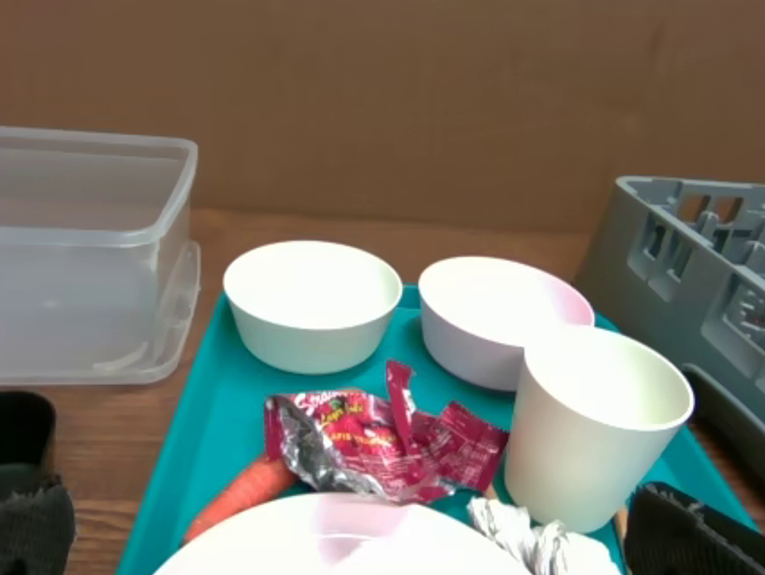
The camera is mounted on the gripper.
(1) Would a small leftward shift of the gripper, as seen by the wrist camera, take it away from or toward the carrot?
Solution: toward
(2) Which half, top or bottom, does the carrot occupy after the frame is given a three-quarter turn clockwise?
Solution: bottom
